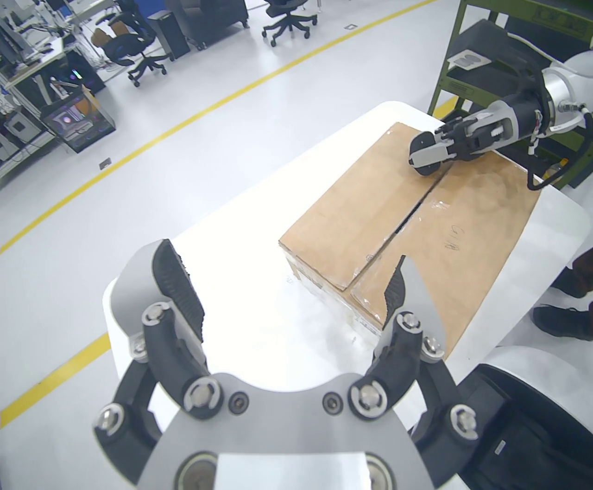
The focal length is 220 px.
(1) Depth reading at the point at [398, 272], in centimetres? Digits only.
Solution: 10.9
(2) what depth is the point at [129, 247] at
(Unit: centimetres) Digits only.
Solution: 142.7
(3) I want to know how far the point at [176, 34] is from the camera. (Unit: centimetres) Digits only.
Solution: 262.9
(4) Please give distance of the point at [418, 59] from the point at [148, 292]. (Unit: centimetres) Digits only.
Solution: 274.6
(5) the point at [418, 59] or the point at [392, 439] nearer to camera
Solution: point at [392, 439]
